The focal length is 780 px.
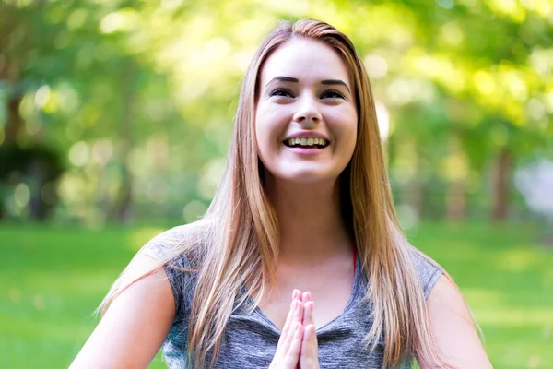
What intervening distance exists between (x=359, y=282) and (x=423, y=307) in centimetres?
19

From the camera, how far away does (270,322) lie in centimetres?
209

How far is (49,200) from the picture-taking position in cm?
1661

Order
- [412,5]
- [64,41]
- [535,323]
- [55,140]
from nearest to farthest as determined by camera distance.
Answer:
[535,323] → [412,5] → [64,41] → [55,140]

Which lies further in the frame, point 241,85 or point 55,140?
point 55,140

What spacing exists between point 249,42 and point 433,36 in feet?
10.4

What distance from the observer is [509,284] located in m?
8.98

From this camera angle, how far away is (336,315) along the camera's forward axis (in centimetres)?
213

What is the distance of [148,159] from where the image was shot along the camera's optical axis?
1378 inches

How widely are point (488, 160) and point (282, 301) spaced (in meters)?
20.5

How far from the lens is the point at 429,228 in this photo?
53.2 feet

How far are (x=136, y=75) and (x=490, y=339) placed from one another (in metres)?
10.0

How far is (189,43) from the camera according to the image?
12.8 meters

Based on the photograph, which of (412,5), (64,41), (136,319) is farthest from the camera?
(64,41)

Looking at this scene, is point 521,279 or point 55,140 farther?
point 55,140

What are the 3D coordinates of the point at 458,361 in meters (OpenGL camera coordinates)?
(0.49, -0.48, -2.12)

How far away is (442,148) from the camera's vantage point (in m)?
25.5

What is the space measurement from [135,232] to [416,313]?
11548 millimetres

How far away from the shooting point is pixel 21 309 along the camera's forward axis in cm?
691

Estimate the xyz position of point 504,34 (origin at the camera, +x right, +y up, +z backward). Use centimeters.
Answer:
(257, 169, -884)

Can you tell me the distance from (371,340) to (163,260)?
60 cm

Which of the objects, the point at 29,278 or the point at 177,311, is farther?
the point at 29,278

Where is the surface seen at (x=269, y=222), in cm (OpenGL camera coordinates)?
(-2, -11, -223)
